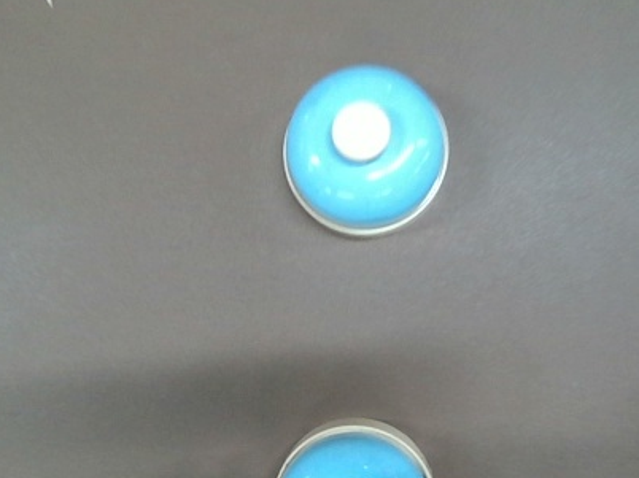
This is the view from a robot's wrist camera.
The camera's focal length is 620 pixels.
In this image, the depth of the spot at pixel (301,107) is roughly 225 mm.
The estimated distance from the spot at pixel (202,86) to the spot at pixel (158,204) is 51 mm.
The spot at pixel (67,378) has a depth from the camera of 257 mm.
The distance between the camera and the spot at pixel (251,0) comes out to 260 mm.
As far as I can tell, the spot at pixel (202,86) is 260 mm from the camera.
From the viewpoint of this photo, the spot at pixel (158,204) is 258 mm away.
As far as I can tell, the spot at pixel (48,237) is 263 mm from the camera.
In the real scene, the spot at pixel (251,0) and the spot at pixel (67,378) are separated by 172 mm, point to point.
